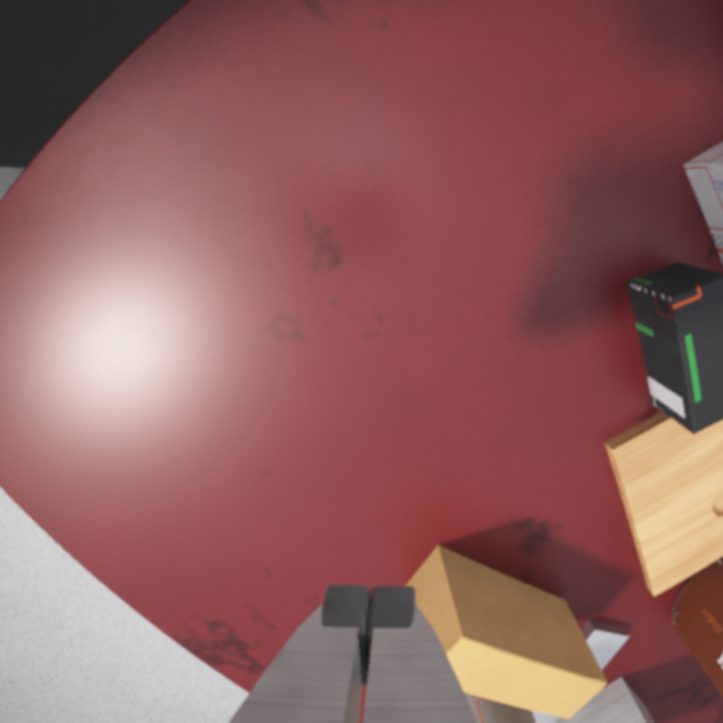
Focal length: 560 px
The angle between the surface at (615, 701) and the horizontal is 90 deg.
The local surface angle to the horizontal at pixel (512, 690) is 0 deg.
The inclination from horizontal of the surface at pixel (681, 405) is 90 deg.
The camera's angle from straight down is 17 deg.
